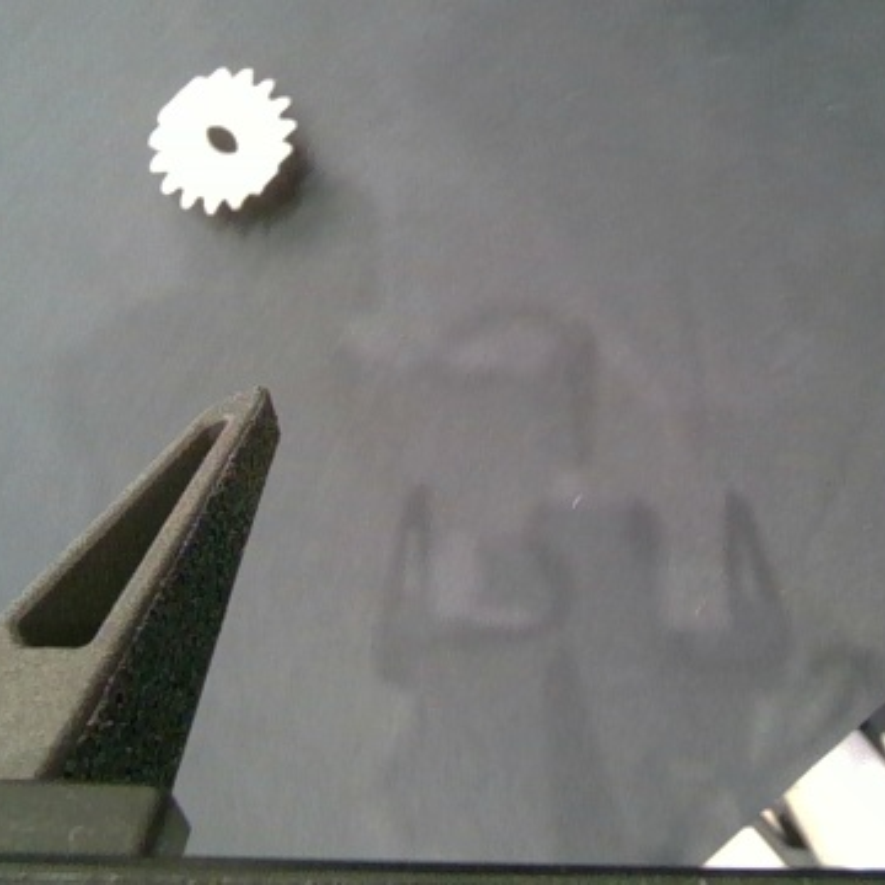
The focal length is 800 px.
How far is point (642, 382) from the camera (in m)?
0.269
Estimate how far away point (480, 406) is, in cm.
26.9
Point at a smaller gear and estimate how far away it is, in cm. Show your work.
Pixel: (220, 136)
Edge pixels: (170, 193), (272, 91)
Apparent span = √((272 - 170)² + (193 - 91)²) = 144 px
Actual span ≈ 4.6 cm
Depth = focal length · actual span / apparent span = 800 · 4.6 / 144 = 25.6 cm
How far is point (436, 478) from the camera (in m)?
0.267
